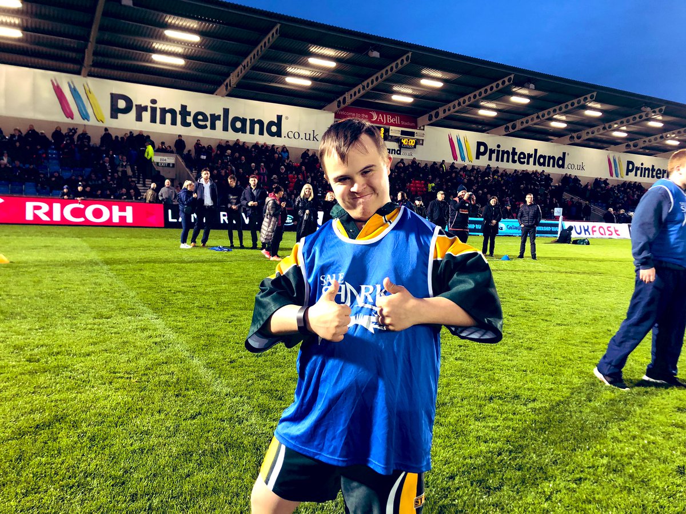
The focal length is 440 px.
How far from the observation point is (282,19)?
1756 centimetres

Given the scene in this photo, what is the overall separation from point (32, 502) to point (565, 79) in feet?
93.7

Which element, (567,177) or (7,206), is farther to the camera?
(567,177)

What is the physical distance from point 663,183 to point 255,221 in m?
10.00

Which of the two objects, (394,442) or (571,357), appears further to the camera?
(571,357)

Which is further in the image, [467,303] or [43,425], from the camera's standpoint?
[43,425]

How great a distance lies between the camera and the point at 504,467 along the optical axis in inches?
106

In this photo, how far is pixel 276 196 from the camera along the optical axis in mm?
10484

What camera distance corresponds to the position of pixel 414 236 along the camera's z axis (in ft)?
4.45

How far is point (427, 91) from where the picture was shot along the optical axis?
25.3 m

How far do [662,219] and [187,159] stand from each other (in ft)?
76.8

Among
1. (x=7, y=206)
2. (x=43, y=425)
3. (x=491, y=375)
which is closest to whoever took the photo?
(x=43, y=425)

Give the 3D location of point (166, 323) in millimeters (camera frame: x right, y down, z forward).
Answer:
(-2099, 793, 5230)

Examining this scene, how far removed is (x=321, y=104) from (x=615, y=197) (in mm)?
24634

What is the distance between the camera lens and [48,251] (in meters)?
9.80

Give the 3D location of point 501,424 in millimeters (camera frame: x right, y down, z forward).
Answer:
(1165, 1233, 3240)

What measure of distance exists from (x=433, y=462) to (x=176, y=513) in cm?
148

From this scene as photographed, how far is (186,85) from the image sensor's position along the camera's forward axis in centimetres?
2372

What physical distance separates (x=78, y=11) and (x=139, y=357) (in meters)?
17.8

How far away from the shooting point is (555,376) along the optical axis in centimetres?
423

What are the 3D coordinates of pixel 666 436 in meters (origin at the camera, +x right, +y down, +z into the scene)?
(2.33, 1.29, 3.16)

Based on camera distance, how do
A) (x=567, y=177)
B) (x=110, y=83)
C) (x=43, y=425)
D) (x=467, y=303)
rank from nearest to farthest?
(x=467, y=303)
(x=43, y=425)
(x=110, y=83)
(x=567, y=177)

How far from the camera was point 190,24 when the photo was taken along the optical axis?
17.5 metres
